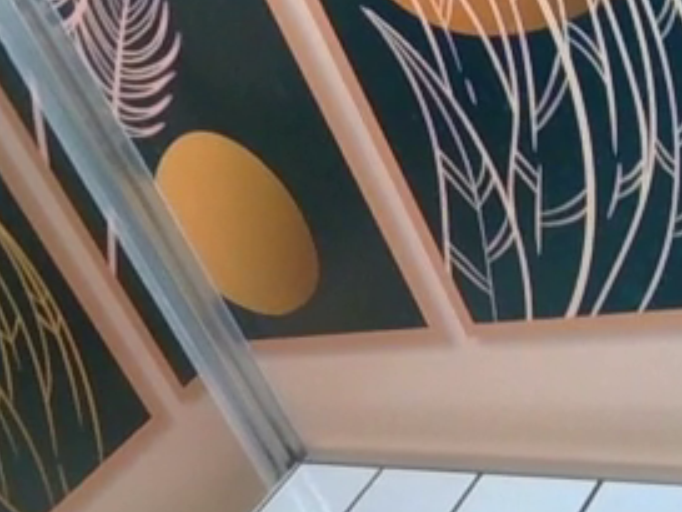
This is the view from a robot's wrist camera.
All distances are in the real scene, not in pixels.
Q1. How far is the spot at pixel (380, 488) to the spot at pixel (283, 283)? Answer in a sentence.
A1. The vector from the spot at pixel (380, 488) to the spot at pixel (283, 283) has a length of 7.5 inches.

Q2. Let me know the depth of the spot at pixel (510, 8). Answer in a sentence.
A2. In camera coordinates, the spot at pixel (510, 8) has a depth of 23.7 inches.

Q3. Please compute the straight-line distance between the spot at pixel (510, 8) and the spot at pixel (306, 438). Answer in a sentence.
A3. Measured in 3D, the distance from the spot at pixel (510, 8) to the spot at pixel (306, 438) is 19.5 inches.

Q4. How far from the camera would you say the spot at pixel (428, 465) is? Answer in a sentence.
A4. The spot at pixel (428, 465) appears at a camera distance of 32.5 inches.

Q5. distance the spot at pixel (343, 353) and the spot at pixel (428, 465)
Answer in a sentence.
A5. The 3D distance between the spot at pixel (343, 353) and the spot at pixel (428, 465) comes to 4.7 inches.

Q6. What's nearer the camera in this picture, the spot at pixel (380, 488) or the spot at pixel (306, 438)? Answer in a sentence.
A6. Measured from the camera, the closer of the spot at pixel (380, 488) and the spot at pixel (306, 438) is the spot at pixel (380, 488).

